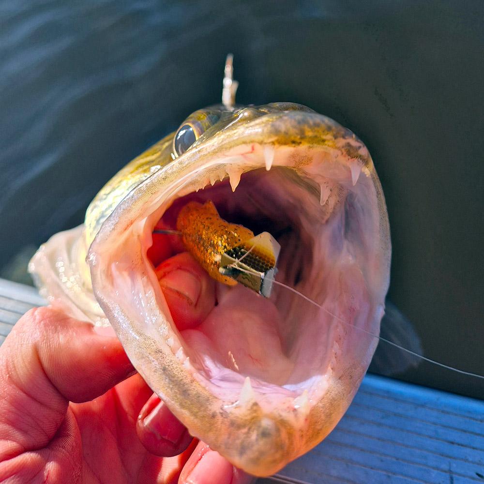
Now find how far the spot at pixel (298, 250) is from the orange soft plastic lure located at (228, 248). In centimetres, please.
Around 3.2 centimetres.
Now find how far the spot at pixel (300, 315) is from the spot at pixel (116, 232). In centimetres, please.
Around 6.0 centimetres.
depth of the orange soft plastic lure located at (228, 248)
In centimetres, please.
19.5 centimetres or so.
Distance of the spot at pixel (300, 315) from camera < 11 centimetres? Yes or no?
No
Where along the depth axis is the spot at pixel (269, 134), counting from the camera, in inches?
Somewhere near 6.4 inches.
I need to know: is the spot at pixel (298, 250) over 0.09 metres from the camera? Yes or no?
Yes
